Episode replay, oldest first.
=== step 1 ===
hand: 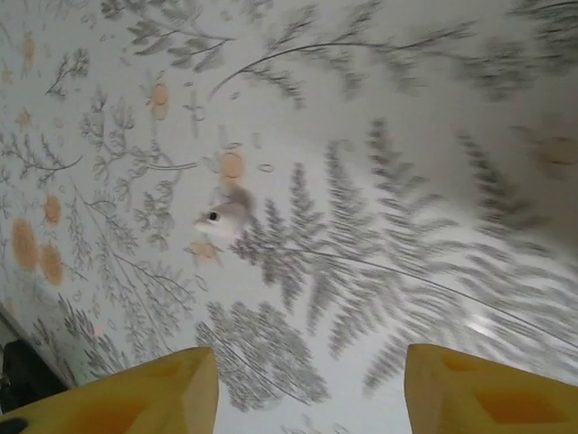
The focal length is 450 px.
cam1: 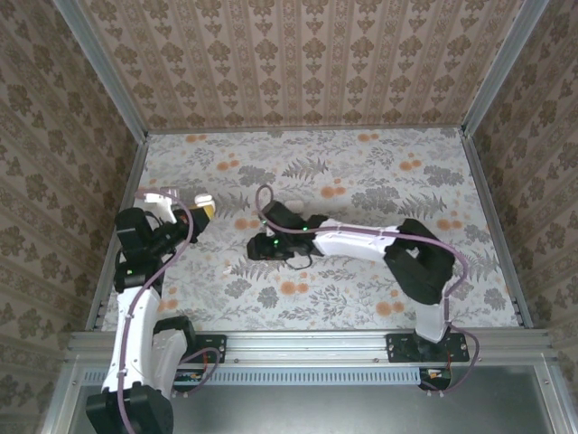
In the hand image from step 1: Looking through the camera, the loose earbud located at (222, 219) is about 18 cm away.
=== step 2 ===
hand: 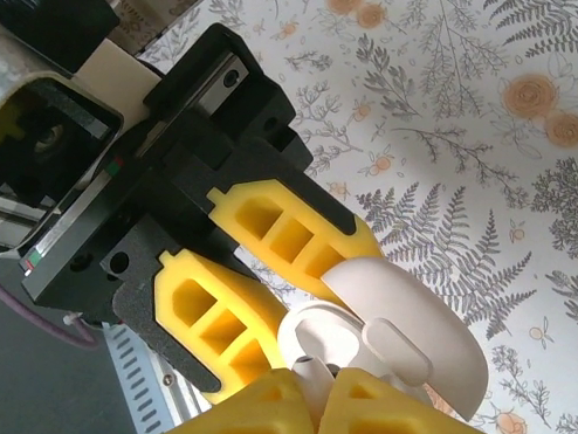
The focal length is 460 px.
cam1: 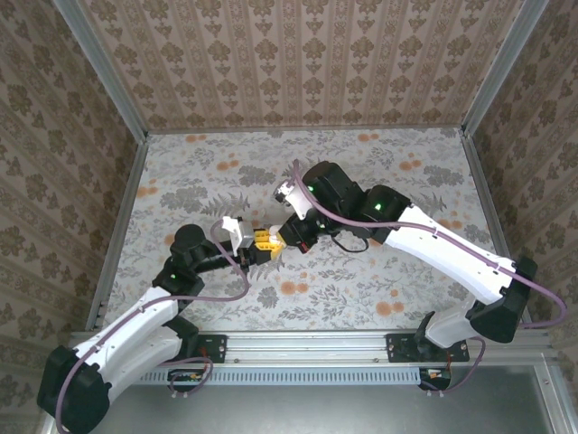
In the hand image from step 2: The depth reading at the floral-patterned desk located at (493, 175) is 36 cm.
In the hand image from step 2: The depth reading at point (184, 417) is 41 cm.
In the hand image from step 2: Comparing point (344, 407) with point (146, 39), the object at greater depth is point (146, 39).
